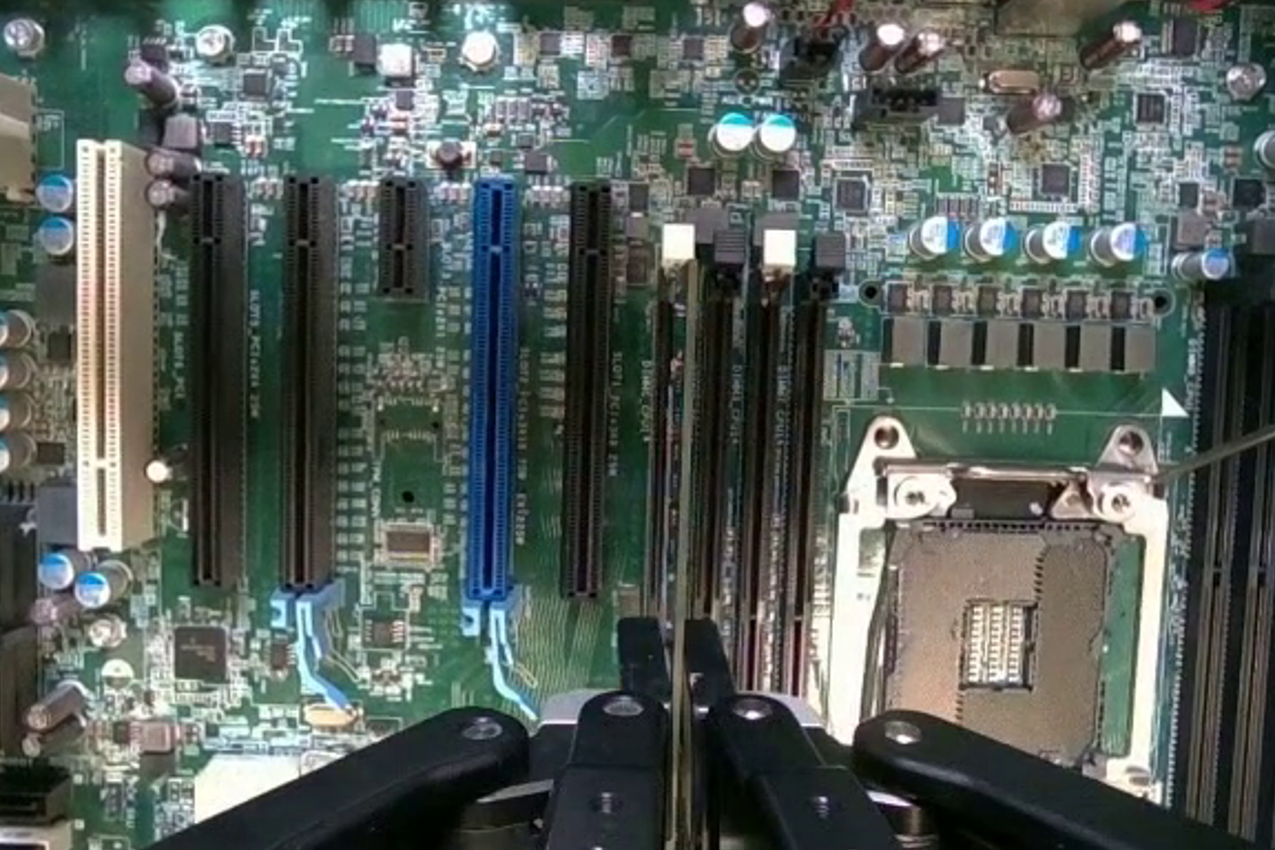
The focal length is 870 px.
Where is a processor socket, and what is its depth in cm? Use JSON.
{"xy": [994, 623], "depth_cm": 19.8}
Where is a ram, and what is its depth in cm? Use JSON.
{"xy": [674, 525], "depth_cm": 19.6}
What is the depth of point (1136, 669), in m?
0.200
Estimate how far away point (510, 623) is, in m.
0.199
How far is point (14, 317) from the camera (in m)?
0.189
